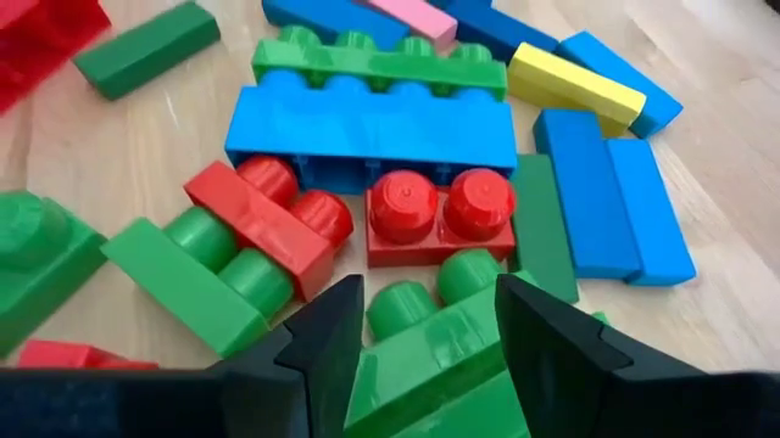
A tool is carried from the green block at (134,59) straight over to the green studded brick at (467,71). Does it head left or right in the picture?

right

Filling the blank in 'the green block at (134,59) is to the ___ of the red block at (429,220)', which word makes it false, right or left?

right

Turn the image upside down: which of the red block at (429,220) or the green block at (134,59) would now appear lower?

the green block

